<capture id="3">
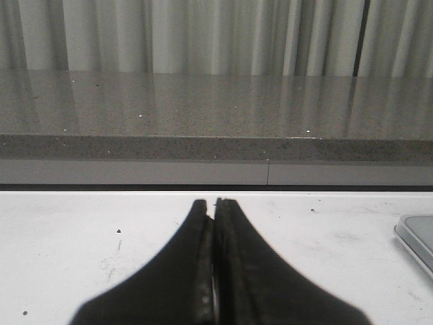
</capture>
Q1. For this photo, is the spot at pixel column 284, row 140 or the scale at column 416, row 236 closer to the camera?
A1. The scale at column 416, row 236.

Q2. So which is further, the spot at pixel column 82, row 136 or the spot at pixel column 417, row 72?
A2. The spot at pixel column 417, row 72.

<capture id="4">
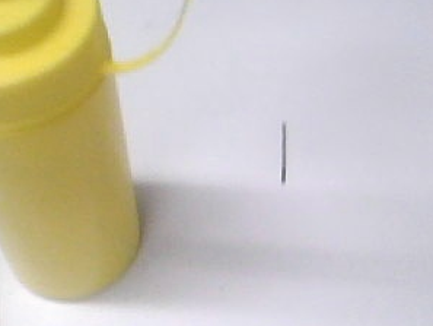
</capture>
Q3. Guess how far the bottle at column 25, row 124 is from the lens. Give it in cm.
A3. Roughly 21 cm.

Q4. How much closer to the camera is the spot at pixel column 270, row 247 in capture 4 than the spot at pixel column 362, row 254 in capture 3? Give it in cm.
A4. 6 cm.

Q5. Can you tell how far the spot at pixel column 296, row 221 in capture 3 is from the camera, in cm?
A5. Roughly 47 cm.

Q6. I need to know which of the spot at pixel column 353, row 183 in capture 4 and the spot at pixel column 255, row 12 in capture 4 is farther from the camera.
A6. The spot at pixel column 255, row 12 in capture 4.

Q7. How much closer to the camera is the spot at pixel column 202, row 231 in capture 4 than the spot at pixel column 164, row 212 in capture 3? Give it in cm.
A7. 13 cm.

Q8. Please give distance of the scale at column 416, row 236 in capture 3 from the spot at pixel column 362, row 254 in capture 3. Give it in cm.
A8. Roughly 6 cm.

